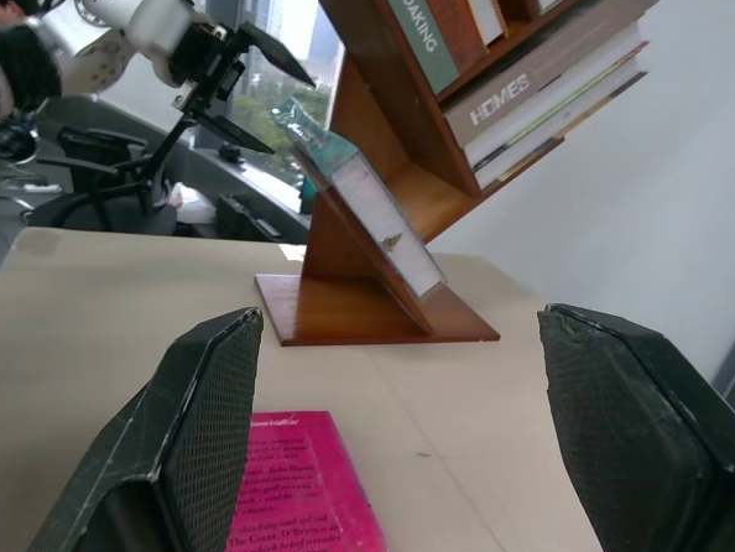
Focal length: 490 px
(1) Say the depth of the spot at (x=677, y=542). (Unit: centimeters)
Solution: That's 6.2 cm.
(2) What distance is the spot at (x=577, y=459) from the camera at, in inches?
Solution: The camera is 3.3 in from the spot at (x=577, y=459).
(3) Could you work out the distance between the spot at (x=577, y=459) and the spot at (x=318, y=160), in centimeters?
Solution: I'd say 39.0 cm.
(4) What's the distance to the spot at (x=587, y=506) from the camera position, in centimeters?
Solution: I'd estimate 8.3 cm.
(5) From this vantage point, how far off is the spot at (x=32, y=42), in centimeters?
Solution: The camera is 35.6 cm from the spot at (x=32, y=42).
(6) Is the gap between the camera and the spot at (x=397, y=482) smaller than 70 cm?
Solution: Yes
